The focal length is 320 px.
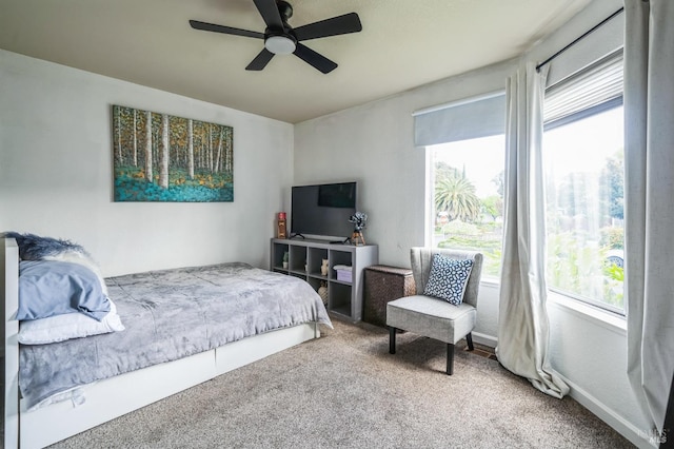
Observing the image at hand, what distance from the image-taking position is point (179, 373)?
211 cm

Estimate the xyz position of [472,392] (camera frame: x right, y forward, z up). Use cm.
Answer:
(89, 209, -110)

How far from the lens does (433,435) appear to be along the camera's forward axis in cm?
167

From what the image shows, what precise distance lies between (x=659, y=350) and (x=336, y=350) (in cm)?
203

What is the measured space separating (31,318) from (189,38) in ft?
6.68

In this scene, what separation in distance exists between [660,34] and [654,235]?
80 centimetres

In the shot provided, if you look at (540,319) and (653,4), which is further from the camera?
(540,319)

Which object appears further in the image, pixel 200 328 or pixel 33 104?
pixel 33 104

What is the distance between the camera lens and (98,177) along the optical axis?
9.96 ft

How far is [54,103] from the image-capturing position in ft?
9.18

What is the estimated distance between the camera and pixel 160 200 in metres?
3.40

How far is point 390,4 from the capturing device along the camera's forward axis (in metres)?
1.96

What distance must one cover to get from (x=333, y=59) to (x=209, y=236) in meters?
2.43

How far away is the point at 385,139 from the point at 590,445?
9.71 ft

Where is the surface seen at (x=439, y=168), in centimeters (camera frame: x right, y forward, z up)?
(105, 327, 58)

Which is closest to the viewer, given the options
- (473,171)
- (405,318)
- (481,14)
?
(481,14)

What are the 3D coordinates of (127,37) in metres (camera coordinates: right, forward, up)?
(-1.53, 2.34, 1.37)

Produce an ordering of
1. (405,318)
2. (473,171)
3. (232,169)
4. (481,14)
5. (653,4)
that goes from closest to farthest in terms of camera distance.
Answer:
(653,4), (481,14), (405,318), (473,171), (232,169)

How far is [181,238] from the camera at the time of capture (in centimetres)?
359

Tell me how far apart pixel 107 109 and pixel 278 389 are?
9.90 ft

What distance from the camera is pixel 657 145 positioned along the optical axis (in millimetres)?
1298

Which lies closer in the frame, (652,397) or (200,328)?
(652,397)

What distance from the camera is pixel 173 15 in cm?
207
